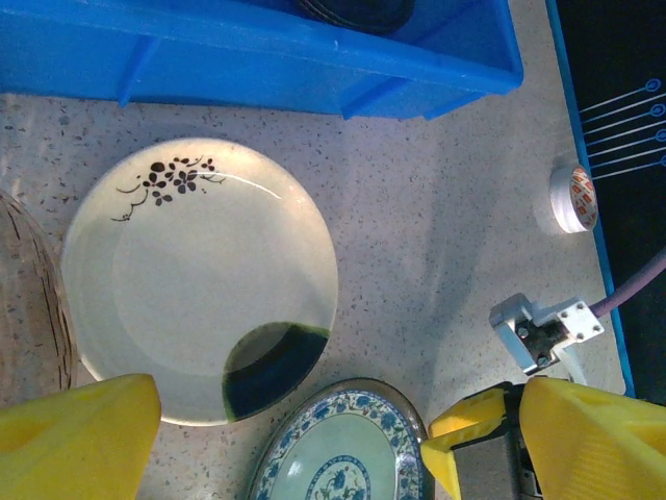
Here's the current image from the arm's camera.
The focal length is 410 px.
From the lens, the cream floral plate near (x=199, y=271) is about 22 cm away.
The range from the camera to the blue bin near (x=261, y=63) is 19 cm.
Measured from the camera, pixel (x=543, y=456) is 8 cm away.
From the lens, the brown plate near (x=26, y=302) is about 18 cm away.
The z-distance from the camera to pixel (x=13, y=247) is 17 cm.
